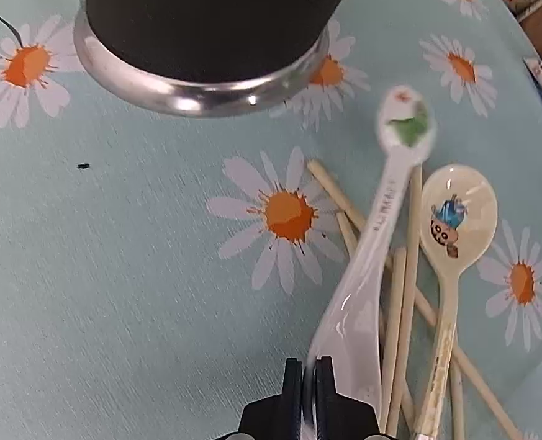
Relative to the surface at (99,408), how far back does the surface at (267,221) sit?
1.4 in.
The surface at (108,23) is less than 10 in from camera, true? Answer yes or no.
Yes.
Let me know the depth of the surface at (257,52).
5.2 in.
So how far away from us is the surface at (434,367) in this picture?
5.3 in.
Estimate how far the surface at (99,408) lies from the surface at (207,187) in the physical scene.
3.4 in.
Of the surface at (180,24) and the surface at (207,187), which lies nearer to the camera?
The surface at (180,24).
